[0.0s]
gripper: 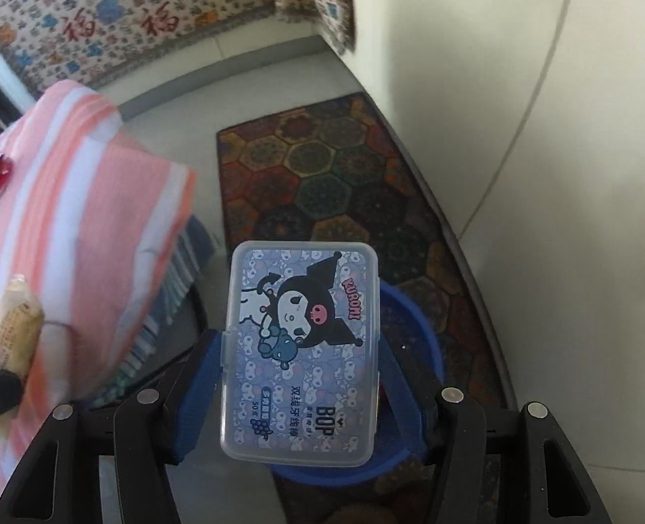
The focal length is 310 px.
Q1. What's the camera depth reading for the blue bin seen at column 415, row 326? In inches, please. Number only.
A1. 13.8

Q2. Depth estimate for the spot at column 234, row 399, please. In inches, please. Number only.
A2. 4.1

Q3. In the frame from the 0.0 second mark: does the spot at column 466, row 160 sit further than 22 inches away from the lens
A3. Nope.

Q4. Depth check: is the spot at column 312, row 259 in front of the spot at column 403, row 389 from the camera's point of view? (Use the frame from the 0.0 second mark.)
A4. Nope.

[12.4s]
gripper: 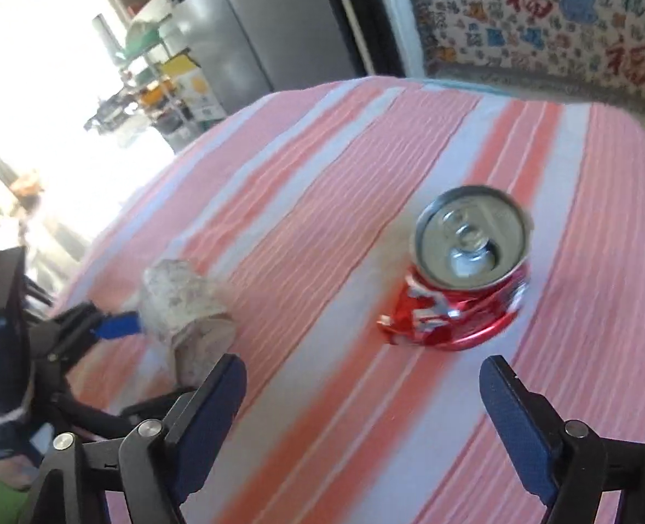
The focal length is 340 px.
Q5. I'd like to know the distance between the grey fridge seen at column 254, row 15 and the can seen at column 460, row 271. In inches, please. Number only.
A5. 44.1

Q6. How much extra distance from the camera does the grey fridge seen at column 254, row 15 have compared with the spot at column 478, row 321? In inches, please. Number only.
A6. 28.7

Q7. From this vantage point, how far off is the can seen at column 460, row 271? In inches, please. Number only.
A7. 5.1

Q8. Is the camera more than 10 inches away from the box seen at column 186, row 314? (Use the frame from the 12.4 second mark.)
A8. Nope.

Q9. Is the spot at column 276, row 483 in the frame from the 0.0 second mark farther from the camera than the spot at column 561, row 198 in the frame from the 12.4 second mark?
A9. Yep.

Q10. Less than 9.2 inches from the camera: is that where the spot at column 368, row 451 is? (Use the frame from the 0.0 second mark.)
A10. Yep.

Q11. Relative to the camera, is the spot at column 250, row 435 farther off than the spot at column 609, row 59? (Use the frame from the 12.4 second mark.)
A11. Nope.

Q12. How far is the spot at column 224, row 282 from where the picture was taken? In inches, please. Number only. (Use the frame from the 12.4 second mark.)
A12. 9.4

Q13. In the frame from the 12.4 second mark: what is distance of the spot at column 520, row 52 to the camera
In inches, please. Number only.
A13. 23.2

